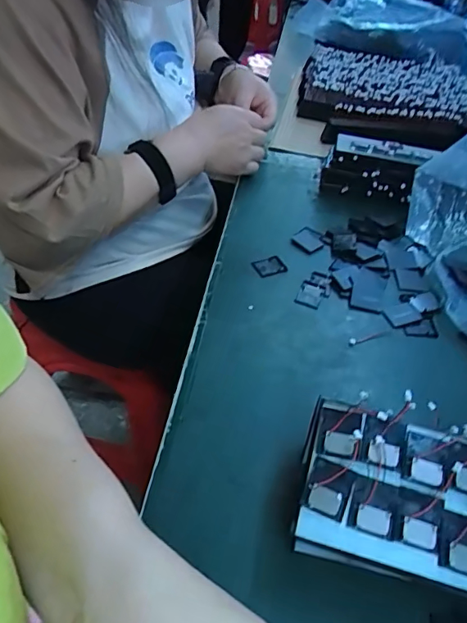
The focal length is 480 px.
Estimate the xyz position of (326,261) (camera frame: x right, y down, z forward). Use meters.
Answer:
(0.099, -0.053, 0.513)

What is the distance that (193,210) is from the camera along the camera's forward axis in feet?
2.41

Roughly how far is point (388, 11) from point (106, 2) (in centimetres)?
79.2

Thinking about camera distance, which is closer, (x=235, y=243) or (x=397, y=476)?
(x=397, y=476)

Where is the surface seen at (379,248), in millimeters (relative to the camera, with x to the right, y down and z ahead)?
(159, -68, 523)

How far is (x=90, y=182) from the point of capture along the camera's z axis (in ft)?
1.70

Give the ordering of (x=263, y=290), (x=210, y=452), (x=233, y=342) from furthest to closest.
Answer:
(x=263, y=290), (x=233, y=342), (x=210, y=452)

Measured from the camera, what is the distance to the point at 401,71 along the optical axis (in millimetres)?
816

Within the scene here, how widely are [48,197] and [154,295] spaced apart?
0.766 feet

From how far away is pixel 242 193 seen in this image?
0.61m

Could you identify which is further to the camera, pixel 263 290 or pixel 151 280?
pixel 151 280

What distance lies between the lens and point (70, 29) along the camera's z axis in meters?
0.48

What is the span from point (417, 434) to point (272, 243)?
0.955 ft

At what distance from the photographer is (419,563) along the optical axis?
25.2 centimetres

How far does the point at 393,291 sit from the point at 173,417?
26.0 centimetres

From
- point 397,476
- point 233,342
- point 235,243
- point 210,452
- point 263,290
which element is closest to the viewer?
point 397,476

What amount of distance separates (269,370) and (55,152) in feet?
0.99

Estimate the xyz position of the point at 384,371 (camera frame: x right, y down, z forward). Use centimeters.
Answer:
(12.9, 5.1, 41.0)

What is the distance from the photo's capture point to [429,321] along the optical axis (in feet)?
1.49

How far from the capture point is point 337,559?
0.956 feet

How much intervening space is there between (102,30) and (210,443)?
1.470 ft

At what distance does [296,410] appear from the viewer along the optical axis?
1.237 feet

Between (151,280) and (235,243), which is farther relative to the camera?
(151,280)
